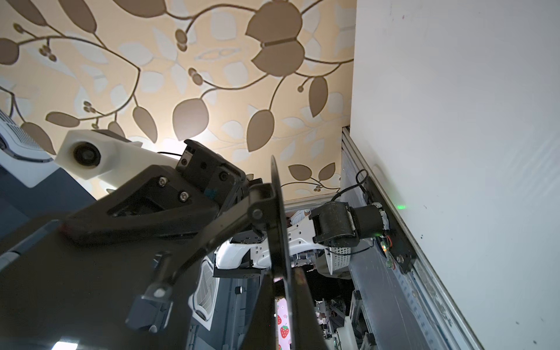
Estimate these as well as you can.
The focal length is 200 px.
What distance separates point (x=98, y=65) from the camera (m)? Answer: It's 0.503 m away.
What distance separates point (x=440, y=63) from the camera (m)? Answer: It's 0.229 m away.
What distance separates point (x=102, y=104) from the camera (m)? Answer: It's 0.562 m away.
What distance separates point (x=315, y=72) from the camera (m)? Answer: It's 0.540 m away.
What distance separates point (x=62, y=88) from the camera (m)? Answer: It's 0.529 m away.
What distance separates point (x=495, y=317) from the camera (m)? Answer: It's 0.212 m away.
